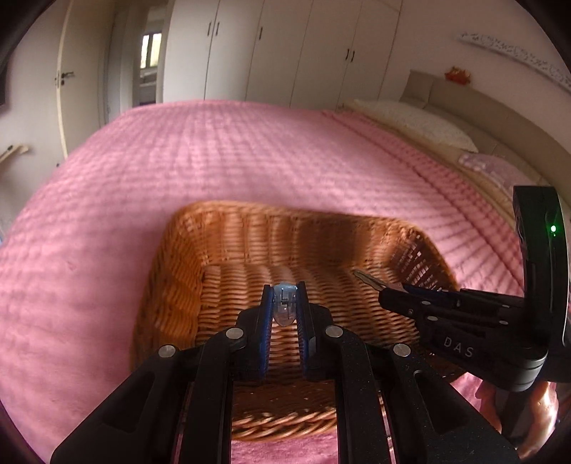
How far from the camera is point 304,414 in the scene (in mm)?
90

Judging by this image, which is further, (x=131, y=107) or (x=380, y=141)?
(x=131, y=107)

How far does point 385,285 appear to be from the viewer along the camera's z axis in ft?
0.590

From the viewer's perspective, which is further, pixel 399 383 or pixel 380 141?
pixel 380 141

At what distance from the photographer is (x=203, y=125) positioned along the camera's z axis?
586 mm

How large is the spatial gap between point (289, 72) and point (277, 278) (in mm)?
1962

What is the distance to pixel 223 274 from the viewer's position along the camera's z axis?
8.27 inches

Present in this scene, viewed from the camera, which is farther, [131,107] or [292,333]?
[131,107]

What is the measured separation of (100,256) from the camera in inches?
7.46

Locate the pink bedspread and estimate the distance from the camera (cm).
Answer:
[214, 154], 42.7 cm

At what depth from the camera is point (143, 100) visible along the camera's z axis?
2.765 metres

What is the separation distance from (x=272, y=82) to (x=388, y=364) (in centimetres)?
203.3

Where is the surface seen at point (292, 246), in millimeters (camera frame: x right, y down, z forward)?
(8, 11, 232)

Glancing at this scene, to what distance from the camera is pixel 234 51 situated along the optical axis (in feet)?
4.135

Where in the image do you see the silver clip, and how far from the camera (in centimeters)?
(369, 279), 19.4 centimeters

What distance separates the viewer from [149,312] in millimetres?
114

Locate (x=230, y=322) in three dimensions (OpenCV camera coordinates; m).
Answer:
(-0.047, 0.072, 0.171)

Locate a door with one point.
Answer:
(80, 71)

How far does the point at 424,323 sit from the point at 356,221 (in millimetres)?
148

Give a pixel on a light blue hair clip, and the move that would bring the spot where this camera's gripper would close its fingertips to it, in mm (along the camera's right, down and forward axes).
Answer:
[284, 304], offset (0, 2, -15)

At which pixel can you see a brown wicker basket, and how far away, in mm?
(249, 236), 220 mm

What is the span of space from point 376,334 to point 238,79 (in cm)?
194.7
